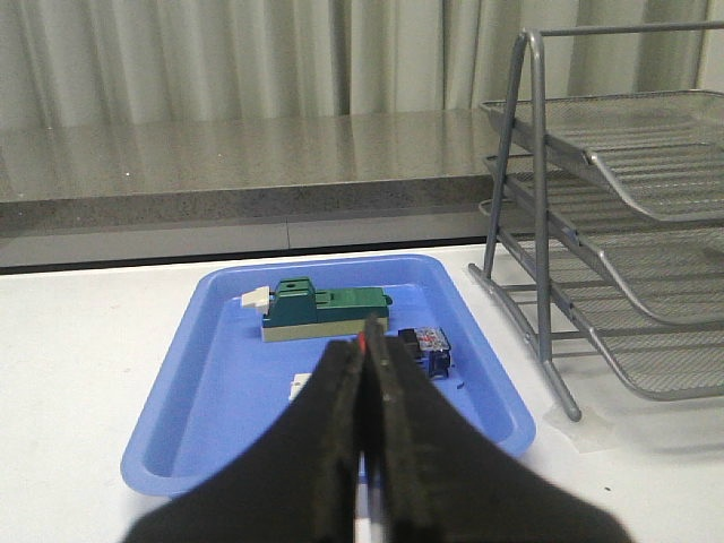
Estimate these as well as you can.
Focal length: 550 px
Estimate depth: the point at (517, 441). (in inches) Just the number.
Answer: 13.8
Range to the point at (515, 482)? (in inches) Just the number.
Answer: 2.7
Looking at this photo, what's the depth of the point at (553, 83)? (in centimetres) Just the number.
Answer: 133.6
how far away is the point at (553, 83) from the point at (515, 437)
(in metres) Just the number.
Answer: 1.164
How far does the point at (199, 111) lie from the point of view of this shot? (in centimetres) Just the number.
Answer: 130.3
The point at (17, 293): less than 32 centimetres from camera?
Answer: No
